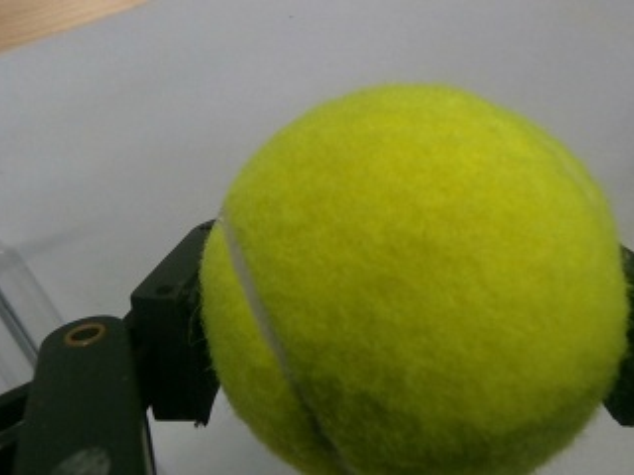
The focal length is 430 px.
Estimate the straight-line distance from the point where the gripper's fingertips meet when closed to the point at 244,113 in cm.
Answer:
18.3

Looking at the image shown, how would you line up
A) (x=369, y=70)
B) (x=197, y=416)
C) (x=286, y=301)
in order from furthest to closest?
(x=369, y=70)
(x=197, y=416)
(x=286, y=301)

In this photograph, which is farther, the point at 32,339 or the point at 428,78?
the point at 428,78

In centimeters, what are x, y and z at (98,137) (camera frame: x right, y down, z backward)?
(-12.0, -5.5, -24.5)

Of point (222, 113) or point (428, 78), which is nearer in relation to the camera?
point (222, 113)

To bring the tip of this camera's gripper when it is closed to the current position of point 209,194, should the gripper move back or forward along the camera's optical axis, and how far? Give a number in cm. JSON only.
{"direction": "forward", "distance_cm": 13.1}

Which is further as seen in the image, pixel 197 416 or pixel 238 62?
pixel 238 62

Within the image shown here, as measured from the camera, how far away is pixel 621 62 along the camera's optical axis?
1.131 ft

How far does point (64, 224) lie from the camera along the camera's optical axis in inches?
8.85

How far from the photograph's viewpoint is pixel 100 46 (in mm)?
266

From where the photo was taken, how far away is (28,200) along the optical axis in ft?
0.743

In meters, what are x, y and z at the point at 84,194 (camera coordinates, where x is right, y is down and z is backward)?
(-0.121, -0.022, -0.232)

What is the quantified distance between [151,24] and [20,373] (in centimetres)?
21.2

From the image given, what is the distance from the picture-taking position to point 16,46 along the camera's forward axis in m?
0.266

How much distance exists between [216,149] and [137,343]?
0.630 ft

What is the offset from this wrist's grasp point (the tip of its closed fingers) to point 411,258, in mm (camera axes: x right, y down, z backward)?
(-6, 1, 58)

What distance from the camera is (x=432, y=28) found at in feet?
1.050

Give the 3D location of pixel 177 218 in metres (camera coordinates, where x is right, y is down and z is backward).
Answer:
(-0.074, -0.010, -0.234)

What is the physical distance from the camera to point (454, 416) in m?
0.051

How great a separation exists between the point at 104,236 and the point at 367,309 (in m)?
0.207

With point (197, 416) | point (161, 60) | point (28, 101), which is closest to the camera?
point (197, 416)

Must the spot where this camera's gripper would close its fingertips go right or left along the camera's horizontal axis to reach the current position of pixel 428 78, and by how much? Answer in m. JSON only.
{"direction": "right", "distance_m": 0.063}

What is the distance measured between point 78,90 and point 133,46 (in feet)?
0.144

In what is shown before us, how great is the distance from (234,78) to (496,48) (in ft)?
0.665

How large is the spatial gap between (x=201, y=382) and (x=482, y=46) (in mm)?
334

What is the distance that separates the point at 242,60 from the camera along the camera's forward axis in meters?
0.279

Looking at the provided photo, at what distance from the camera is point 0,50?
0.868 ft
